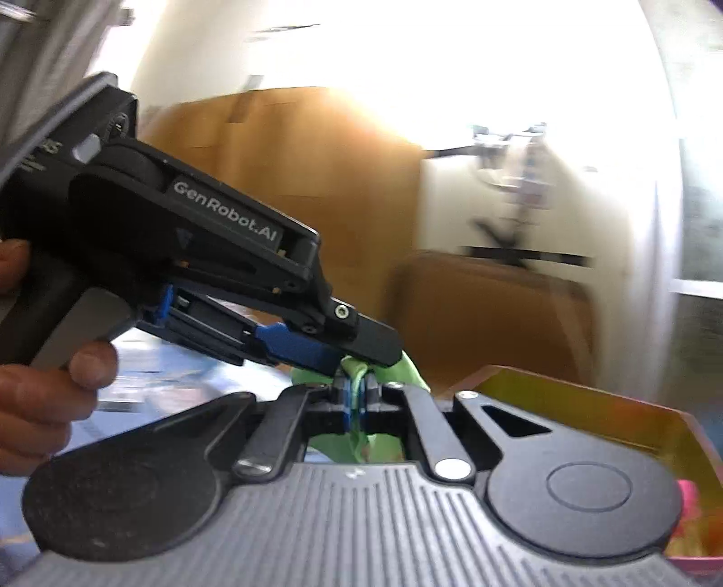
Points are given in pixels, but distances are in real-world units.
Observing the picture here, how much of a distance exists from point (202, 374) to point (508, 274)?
0.505 m

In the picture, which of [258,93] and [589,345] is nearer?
[589,345]

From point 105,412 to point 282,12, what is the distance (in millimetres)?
960

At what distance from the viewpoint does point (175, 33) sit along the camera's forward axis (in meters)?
0.777

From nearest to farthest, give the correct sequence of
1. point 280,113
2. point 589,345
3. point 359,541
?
1. point 359,541
2. point 589,345
3. point 280,113

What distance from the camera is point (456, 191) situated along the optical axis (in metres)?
0.548

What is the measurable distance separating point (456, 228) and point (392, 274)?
13.6 cm

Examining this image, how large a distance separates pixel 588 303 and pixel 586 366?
0.106 m

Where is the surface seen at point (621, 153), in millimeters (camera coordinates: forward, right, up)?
(460, 516, 257)

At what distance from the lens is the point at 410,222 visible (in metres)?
0.565

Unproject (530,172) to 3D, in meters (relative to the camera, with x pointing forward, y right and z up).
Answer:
(0.465, 0.280, 0.182)

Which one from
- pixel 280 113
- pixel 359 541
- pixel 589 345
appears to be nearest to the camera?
pixel 359 541

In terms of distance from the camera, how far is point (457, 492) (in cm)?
5.1

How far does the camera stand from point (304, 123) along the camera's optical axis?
0.609 m

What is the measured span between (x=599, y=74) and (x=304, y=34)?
674 mm

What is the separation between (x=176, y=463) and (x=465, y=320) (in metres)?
0.498

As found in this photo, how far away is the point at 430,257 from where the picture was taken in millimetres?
552

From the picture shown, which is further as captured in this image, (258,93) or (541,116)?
(258,93)

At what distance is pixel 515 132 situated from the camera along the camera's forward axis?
1.582ft

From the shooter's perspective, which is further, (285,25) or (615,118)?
(285,25)

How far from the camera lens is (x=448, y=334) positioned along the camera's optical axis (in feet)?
1.679

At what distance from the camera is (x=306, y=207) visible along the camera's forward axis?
613 mm

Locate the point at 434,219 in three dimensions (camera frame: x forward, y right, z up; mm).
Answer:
(560, 134, 114)
